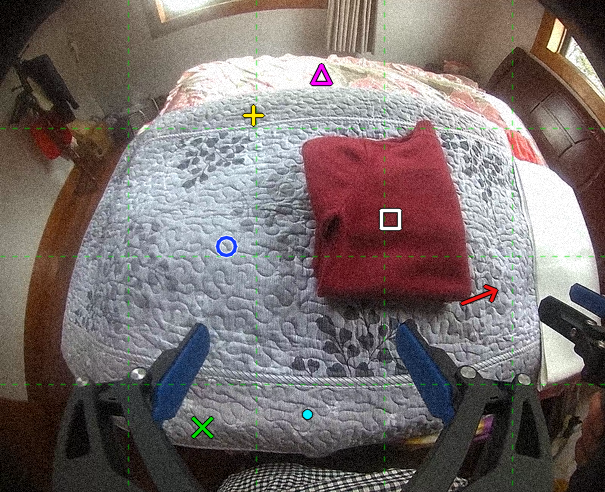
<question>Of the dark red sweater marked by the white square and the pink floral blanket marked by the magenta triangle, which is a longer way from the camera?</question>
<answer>The pink floral blanket.</answer>
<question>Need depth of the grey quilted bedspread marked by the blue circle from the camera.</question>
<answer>335 millimeters.</answer>
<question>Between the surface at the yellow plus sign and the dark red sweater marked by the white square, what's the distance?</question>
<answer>378 millimeters.</answer>
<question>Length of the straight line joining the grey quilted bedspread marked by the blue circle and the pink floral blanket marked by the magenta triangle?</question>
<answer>1072 millimeters.</answer>
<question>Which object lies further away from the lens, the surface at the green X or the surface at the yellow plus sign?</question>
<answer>The surface at the yellow plus sign.</answer>
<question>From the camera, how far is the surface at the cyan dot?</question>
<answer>259 millimeters.</answer>
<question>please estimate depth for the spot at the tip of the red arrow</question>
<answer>295 millimeters.</answer>
